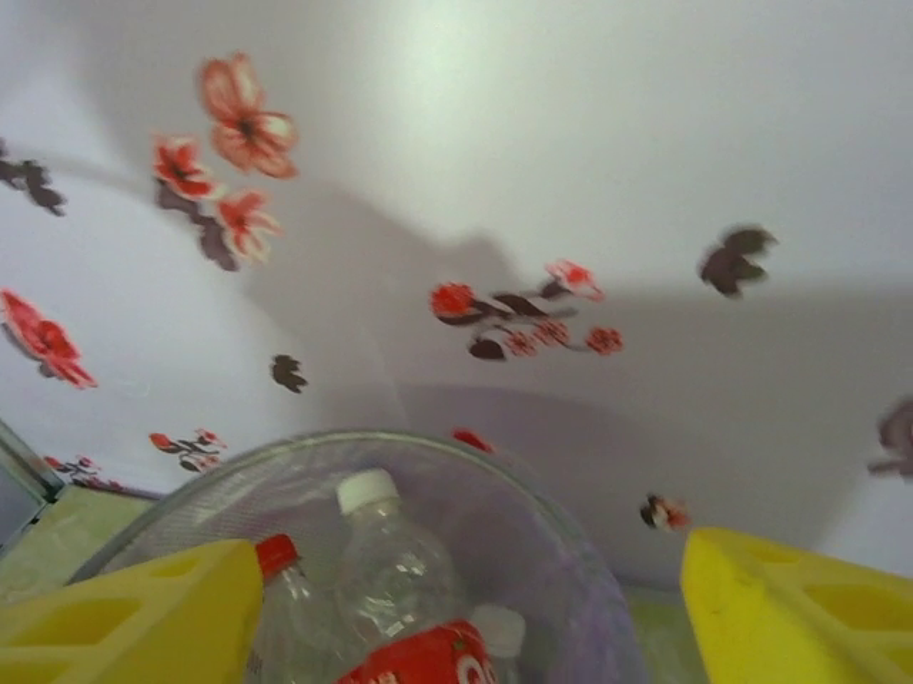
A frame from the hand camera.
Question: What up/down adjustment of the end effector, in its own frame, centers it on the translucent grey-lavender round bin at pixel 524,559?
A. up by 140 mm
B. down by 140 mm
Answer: B. down by 140 mm

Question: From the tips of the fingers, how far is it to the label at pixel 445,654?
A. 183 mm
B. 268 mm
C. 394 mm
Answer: A. 183 mm

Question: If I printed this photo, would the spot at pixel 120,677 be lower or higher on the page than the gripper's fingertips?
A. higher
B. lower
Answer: B. lower

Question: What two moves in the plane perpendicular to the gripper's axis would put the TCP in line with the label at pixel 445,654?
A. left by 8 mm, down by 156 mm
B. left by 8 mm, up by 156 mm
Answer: A. left by 8 mm, down by 156 mm

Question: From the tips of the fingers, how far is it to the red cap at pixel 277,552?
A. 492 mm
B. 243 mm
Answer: B. 243 mm

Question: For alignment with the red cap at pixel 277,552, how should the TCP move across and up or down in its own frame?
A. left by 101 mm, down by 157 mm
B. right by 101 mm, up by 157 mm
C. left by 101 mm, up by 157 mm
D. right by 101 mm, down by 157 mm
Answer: A. left by 101 mm, down by 157 mm

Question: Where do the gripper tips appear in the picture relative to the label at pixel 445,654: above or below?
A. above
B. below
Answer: A. above

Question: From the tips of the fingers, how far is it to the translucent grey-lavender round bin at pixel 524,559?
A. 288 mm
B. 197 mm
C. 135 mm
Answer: B. 197 mm

